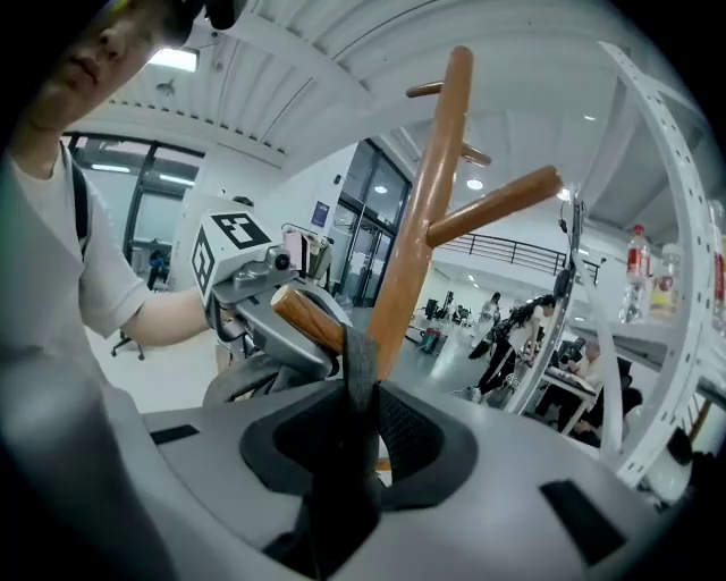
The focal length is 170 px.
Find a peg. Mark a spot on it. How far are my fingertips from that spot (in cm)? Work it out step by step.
Where the fingertips would meet: at (351, 375), depth ≈ 10.7 cm
Peg: at (305, 318), depth ≈ 9.4 cm
Forward = object depth - fingertip depth = 9.4 - 10.7 = -1.3 cm
Right of the fingertips ≈ -2.5 cm
Down from the fingertips ≈ -4.0 cm
Straight-line distance = √(forward² + right² + down²) = √((-1.3)² + (-2.5)² + (-4.0)²) = 4.9 cm
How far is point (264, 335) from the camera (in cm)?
13.1
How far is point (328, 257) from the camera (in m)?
3.057
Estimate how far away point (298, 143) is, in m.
1.763
